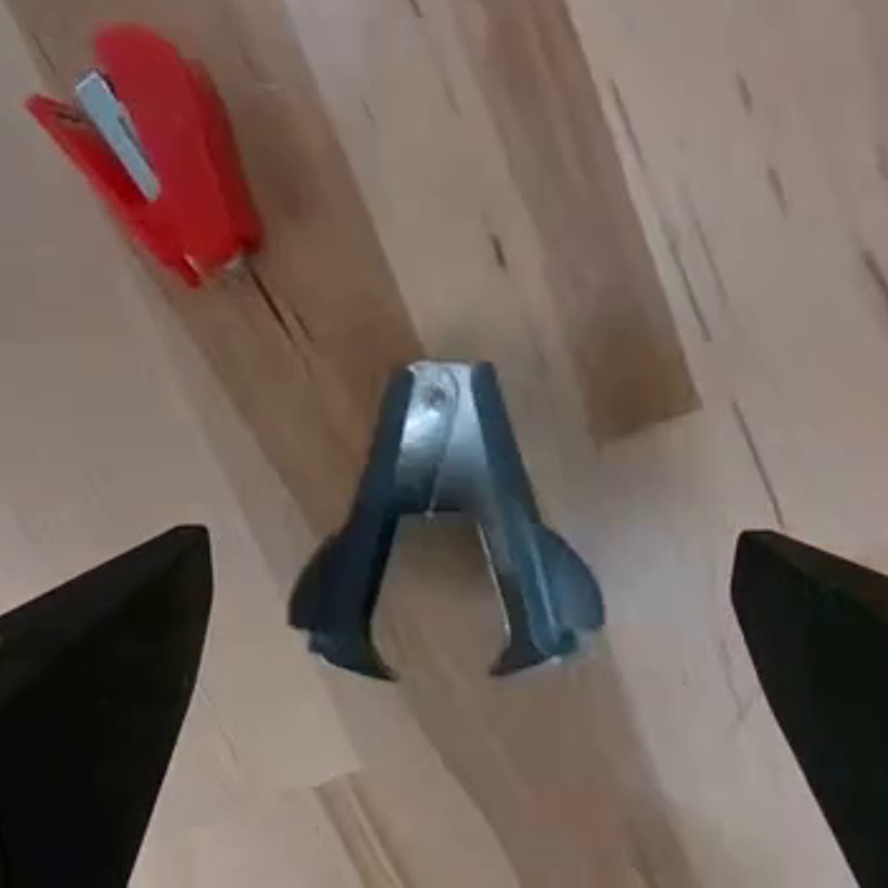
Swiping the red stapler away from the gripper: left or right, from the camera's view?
Left
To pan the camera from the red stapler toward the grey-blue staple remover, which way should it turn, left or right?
Right
